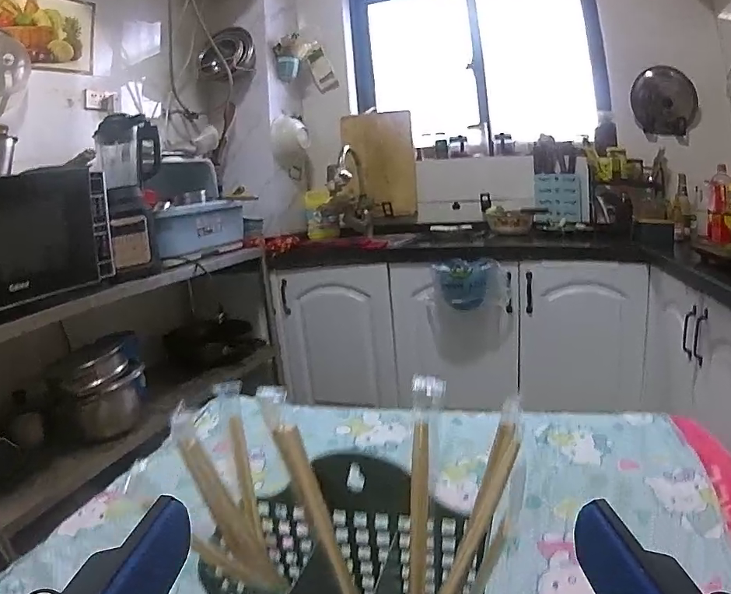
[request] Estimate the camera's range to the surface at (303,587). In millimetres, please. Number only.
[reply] 245
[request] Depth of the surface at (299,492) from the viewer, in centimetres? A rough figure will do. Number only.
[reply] 28
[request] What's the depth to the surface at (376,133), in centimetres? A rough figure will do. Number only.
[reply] 195
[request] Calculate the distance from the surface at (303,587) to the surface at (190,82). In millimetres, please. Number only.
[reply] 1907
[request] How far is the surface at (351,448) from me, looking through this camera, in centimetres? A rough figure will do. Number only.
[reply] 60
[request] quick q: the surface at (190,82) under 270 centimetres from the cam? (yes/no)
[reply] yes
